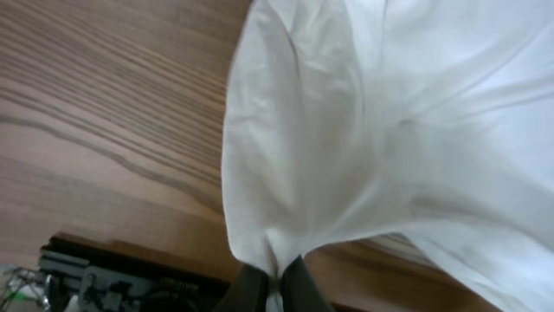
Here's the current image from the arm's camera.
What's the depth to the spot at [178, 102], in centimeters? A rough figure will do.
It's about 26 cm away.
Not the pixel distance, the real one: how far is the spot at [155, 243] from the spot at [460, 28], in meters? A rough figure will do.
My estimate is 0.38 m.
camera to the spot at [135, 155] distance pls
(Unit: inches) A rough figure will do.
It's 11 in away.
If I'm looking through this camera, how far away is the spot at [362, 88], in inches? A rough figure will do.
That's 10 in.
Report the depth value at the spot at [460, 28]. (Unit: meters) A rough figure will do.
The depth is 0.25 m.
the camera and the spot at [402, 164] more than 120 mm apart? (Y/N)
Y.
